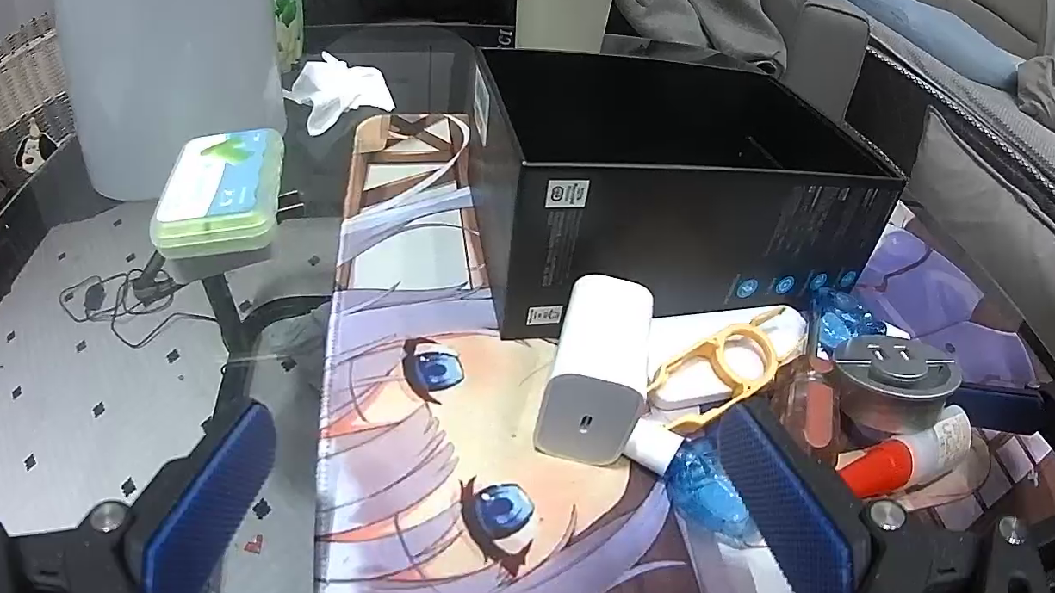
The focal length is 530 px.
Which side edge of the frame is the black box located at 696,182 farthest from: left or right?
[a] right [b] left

[b] left

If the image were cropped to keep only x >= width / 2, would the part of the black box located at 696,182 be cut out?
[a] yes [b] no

[b] no

